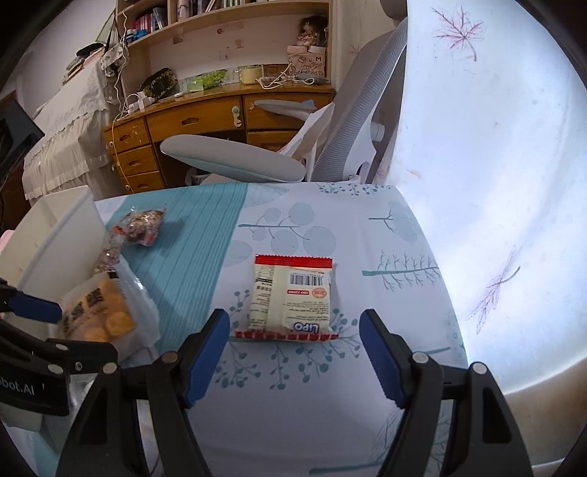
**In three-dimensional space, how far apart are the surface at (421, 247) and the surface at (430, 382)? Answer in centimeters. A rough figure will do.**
19 cm

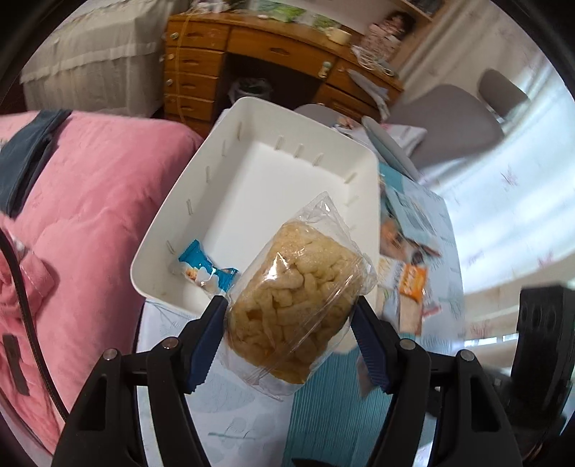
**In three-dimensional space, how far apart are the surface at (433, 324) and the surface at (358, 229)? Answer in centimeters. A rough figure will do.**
28 cm

